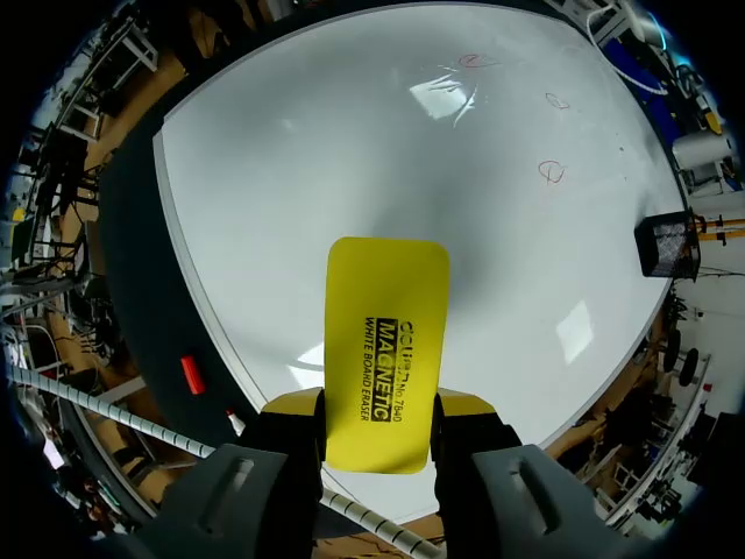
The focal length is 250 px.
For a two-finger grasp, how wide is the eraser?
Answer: 1.7 inches, roughly.
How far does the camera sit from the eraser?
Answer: Somewhere near 3.4 inches.
